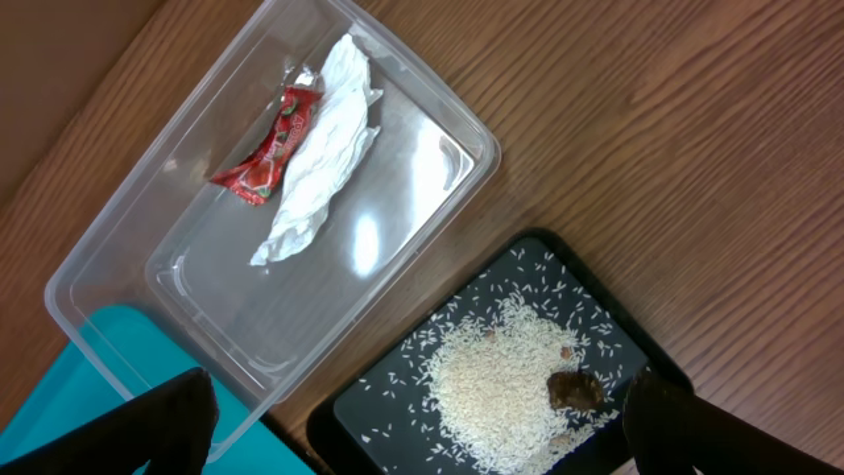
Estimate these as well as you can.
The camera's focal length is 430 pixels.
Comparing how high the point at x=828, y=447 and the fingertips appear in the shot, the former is lower.
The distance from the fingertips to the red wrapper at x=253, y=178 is 32.3 cm.
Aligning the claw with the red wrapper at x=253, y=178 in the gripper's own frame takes 14.5 cm left and 3.8 cm down.
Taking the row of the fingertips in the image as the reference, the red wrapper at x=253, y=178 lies above it.
